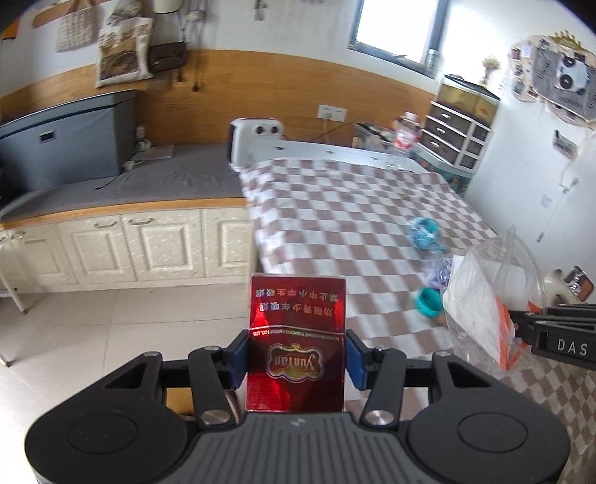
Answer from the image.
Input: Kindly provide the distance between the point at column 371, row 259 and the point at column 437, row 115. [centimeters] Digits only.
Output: 126.9
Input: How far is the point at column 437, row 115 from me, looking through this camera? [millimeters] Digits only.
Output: 1197
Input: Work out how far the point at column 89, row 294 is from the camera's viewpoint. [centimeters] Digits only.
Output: 112.9
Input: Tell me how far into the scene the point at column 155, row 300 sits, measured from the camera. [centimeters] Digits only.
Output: 119.9
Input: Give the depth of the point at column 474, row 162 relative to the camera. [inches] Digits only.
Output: 47.1
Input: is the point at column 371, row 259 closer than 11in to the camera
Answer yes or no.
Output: No.
